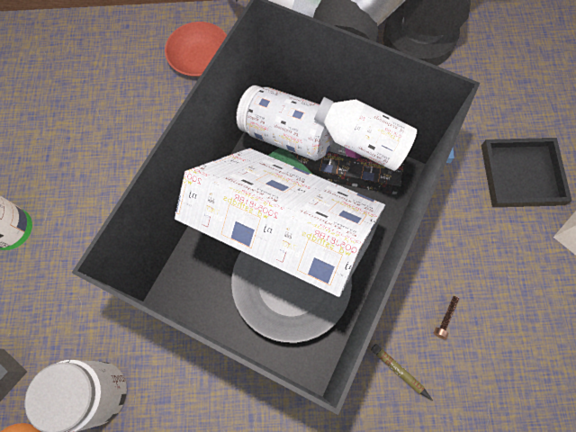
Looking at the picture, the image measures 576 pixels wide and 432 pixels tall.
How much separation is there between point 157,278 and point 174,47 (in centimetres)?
40.7

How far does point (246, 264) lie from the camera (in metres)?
0.660

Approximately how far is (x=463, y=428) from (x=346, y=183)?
0.383m

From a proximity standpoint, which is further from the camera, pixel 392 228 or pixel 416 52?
pixel 416 52

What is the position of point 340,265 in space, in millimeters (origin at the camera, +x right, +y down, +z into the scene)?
(52, 50, 455)

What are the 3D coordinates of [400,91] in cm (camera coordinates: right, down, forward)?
(14.9, -16.6, 61.1)

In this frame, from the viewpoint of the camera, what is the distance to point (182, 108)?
20.90 inches

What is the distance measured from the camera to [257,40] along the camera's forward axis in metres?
0.650

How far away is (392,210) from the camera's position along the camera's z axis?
0.717 meters

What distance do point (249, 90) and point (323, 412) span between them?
453 mm

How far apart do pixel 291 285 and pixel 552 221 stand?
41.8cm

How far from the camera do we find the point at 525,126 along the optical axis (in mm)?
764

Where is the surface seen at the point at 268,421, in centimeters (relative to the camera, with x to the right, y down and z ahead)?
(-2.6, 28.0, 62.4)

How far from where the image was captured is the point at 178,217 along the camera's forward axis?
0.507 meters

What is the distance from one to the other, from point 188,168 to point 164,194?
56 mm

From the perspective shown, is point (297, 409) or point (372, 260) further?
point (372, 260)

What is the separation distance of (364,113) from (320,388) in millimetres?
373

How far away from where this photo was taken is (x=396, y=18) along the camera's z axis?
0.796 metres

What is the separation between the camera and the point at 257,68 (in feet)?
2.288

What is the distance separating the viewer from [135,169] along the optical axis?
74.8cm
